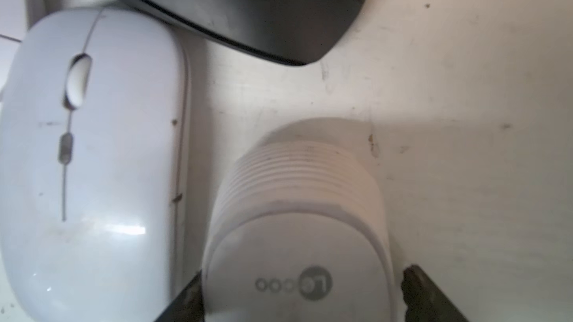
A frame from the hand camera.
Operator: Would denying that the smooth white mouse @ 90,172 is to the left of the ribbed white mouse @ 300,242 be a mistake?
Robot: yes
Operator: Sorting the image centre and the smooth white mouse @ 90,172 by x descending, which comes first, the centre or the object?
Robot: the centre
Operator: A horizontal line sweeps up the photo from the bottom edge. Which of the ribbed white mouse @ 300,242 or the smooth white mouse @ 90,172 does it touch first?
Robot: the ribbed white mouse
